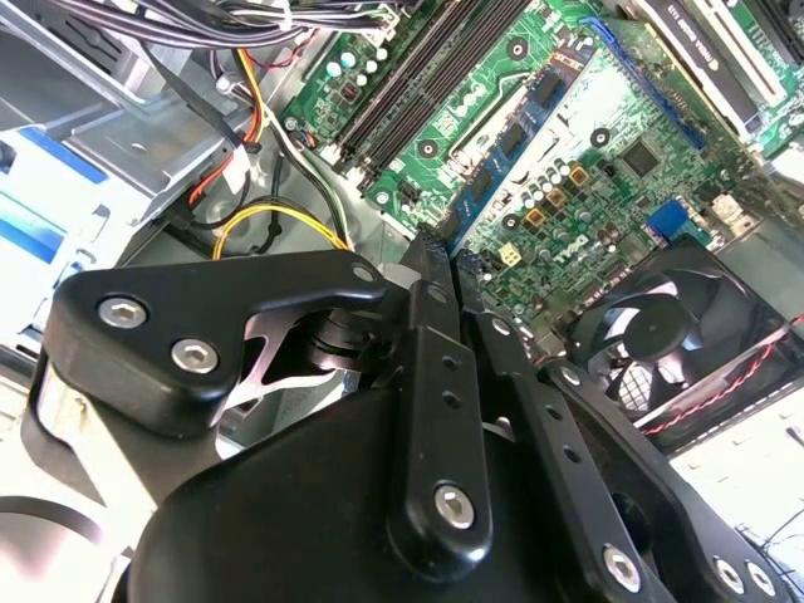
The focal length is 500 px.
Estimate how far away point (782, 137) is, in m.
0.301
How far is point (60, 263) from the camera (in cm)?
18.6
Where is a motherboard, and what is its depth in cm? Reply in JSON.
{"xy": [568, 137], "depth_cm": 30.1}
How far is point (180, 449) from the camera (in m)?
0.071
